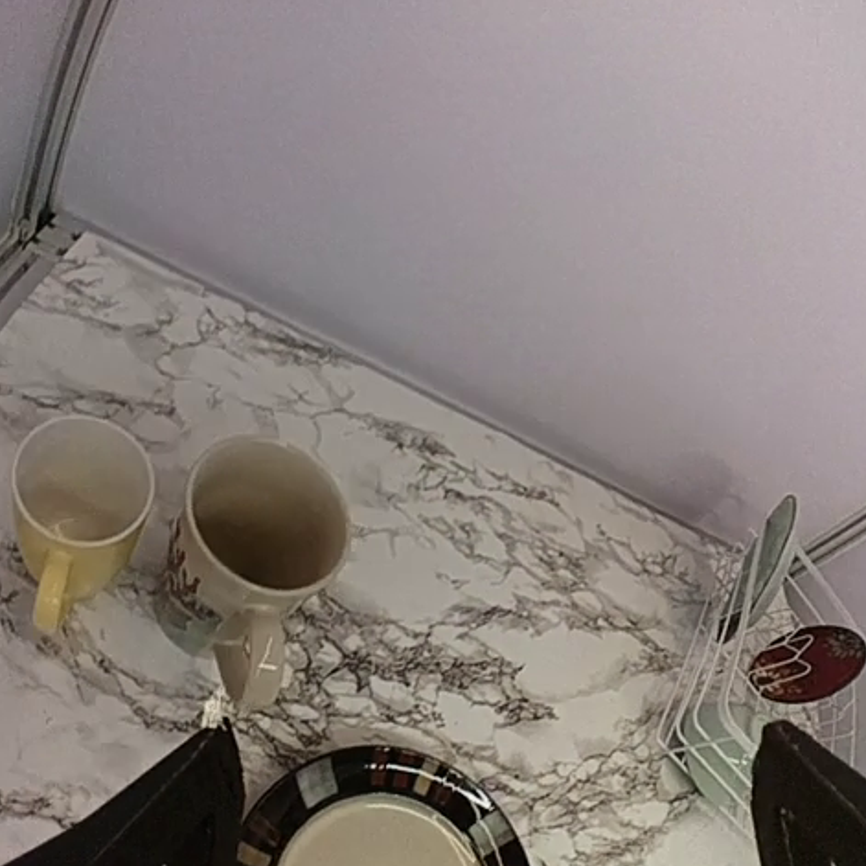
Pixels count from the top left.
- Please state the horizontal and vertical adjustment that aligns the gripper's axis with the black-rimmed plate located at x=361, y=809. Reply in plain English.
- The move is 0.086 metres to the left and 0.276 metres down.
- Along the approach vector, what's the offset from the TCP to the black-rimmed plate located at x=361, y=809? Reply in plain English.
- 0.159 metres forward.
